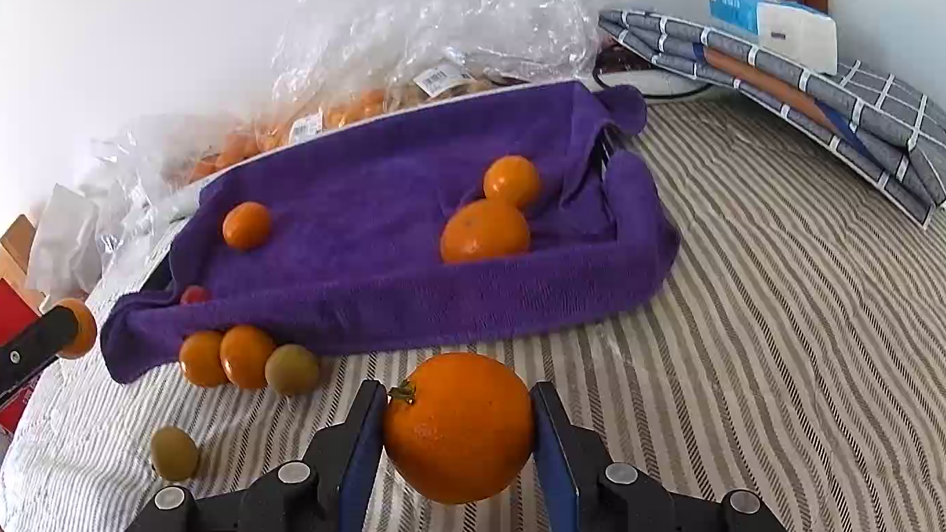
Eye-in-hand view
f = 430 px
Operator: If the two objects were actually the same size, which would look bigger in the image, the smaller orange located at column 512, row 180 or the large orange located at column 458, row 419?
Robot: the large orange
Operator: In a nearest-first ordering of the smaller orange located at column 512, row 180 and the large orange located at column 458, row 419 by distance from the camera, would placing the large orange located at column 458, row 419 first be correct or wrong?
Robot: correct
